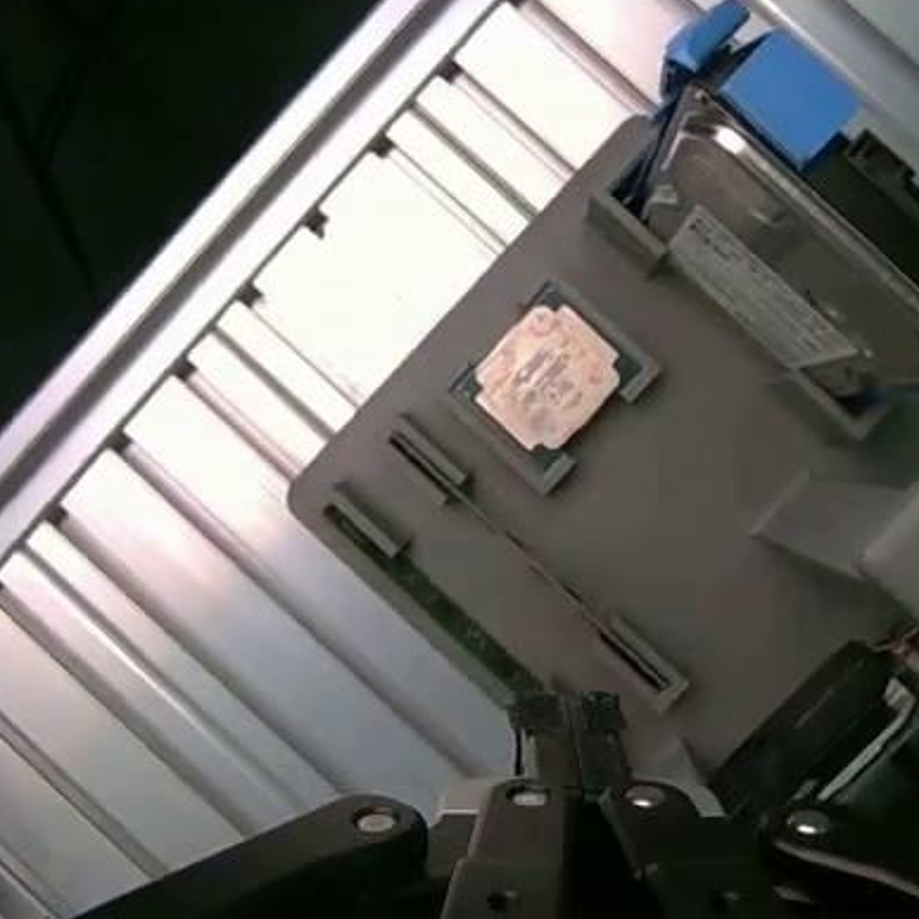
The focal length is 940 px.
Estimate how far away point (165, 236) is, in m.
1.175
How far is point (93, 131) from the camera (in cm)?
118.0
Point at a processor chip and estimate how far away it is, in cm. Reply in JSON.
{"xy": [544, 378], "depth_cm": 34.8}
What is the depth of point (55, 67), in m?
1.184
